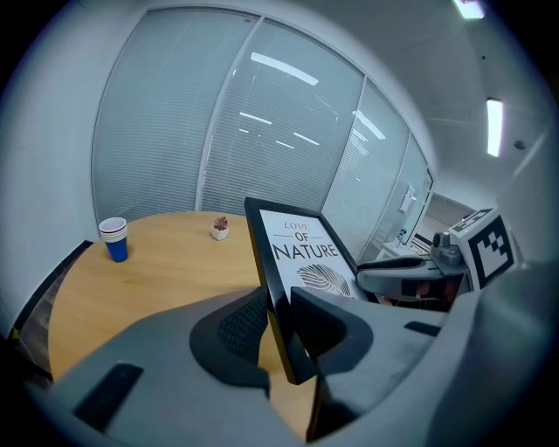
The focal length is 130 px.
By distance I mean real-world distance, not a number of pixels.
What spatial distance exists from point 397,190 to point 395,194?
0.269 ft

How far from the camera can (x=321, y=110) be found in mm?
866

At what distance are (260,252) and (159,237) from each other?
47.8cm

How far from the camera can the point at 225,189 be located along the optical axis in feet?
3.114

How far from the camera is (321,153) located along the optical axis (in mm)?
1037

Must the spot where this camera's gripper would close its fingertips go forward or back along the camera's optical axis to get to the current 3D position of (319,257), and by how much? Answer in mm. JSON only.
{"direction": "forward", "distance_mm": 40}

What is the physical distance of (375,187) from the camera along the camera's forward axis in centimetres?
138.9

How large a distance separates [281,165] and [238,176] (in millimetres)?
345

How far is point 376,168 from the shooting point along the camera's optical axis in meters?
1.275

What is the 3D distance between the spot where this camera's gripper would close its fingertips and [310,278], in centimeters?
3.2

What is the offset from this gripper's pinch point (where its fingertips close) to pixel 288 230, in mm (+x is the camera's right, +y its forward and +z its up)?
(4, 47, 46)

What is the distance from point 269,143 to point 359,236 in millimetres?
1622

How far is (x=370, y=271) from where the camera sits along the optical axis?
140mm

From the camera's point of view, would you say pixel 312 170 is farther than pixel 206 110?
Yes

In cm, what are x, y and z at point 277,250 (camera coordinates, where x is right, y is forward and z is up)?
(-0.2, 13.5, -2.7)

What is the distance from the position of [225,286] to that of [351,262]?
0.301 meters

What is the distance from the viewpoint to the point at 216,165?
2.795ft

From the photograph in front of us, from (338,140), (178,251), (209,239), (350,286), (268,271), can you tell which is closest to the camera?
(268,271)

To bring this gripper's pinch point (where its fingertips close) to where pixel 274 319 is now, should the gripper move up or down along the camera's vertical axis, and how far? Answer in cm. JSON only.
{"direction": "down", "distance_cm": 2.6}

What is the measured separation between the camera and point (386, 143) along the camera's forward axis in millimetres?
1171

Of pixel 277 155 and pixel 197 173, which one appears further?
pixel 277 155

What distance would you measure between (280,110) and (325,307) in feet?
3.792

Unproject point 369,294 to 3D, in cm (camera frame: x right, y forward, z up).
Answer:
(11.8, 14.1, -9.3)

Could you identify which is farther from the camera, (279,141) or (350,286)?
(279,141)

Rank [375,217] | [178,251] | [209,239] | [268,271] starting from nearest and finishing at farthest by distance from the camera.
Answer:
[268,271], [178,251], [209,239], [375,217]

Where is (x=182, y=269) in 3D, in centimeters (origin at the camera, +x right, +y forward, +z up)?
(-26.7, 30.5, -12.5)

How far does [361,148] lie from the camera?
111.5cm
